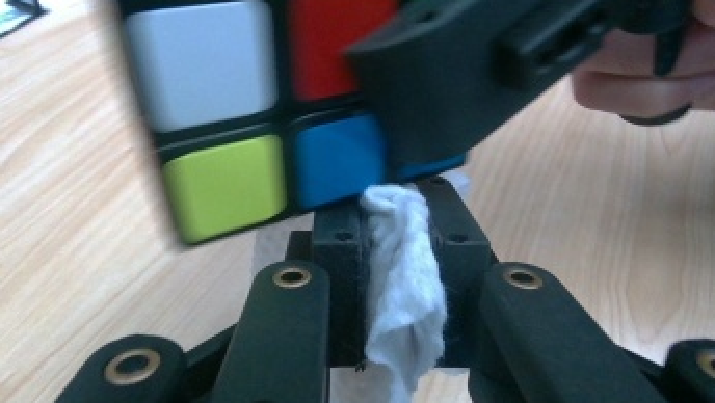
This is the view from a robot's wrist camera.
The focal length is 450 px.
Prompt: Who's closer to the camera, the surface at column 350, row 187 or the surface at column 632, row 252?
Response: The surface at column 350, row 187.

Prompt: Camera distance of the crumpled white wipe near column 402, row 287?
Response: 8.5 centimeters.

Prompt: Estimate depth: the surface at column 514, row 325.
Response: 7.1 centimeters.

Prompt: does the camera sit more than 30 centimeters from the surface at column 46, row 350
Write 1 for yes and 0 for no.
Response: 0

